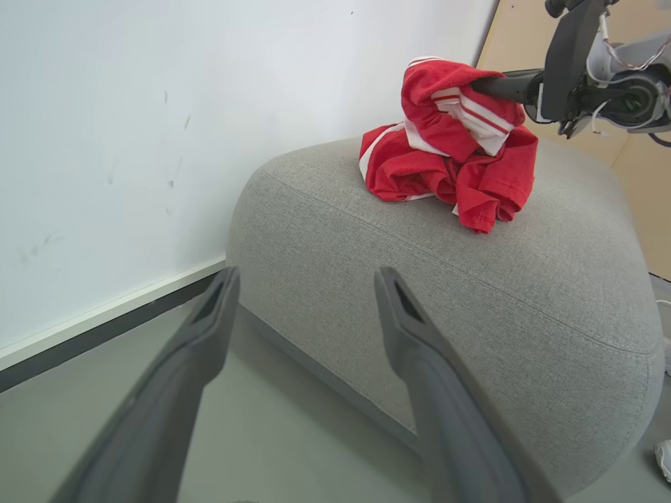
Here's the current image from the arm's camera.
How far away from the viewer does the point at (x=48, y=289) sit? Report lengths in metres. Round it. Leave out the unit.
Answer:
0.41
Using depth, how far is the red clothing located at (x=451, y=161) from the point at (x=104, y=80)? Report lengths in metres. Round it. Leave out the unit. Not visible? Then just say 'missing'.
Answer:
0.41
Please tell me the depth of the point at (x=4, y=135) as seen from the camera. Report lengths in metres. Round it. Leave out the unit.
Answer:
0.32
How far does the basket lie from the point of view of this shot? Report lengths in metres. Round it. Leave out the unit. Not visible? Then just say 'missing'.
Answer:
missing
